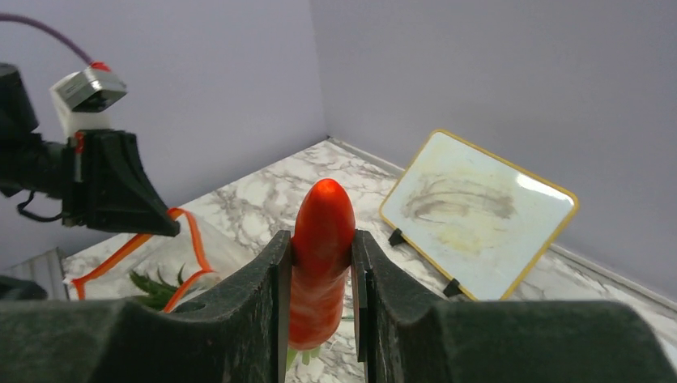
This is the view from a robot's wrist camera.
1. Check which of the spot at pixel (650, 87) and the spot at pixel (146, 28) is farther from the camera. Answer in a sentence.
My answer is the spot at pixel (146, 28).
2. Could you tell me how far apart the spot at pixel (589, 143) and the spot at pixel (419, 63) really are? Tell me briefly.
About 13.6in, straight-line.
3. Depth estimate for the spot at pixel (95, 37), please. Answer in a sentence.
It's roughly 25.6in from the lens.
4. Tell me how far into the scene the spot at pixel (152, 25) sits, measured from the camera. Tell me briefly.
Around 27.6in.
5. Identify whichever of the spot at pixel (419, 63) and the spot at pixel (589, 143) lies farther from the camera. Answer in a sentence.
The spot at pixel (419, 63) is deeper.
